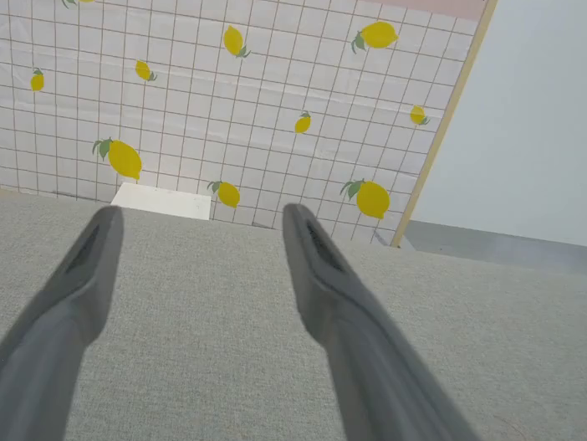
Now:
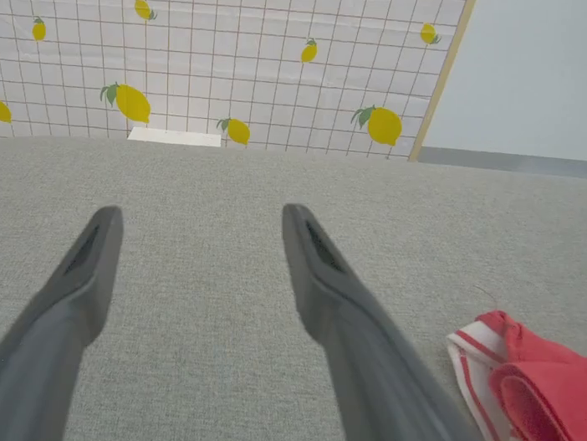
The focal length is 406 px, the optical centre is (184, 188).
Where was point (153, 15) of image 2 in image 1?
[153, 77]
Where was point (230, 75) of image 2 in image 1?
[224, 140]
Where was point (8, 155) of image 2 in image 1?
out of view
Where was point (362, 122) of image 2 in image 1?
[351, 194]
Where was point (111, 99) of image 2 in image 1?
[103, 153]
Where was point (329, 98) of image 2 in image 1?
[319, 169]
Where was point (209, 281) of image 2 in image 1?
[205, 391]
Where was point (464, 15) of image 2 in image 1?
[452, 100]
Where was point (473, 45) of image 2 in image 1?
[458, 127]
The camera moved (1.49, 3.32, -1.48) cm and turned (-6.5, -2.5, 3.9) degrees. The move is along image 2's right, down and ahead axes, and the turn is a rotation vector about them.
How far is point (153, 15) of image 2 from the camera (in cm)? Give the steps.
Same point in image 1: (153, 77)
Lens distortion: small
Corrected for the turn = (153, 77) rotated by (6.5, 2.5, -3.9) degrees = (161, 28)
Disparity in y = 28 - 15 = 13 px
Pixels from centre = 28 - 188 = -160 px
Depth = (focal length * move down - pixels from centre * move ahead) / disparity = (406 * 3.32 - (-160) * (-1.48)) / 13 = (1347.92 - 236.8) / 13 = 1111.12 / 13 = 85.5 cm
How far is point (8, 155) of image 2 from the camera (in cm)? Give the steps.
Same point in image 1: out of view, so can't triangulate
Depth: about 45.8 cm
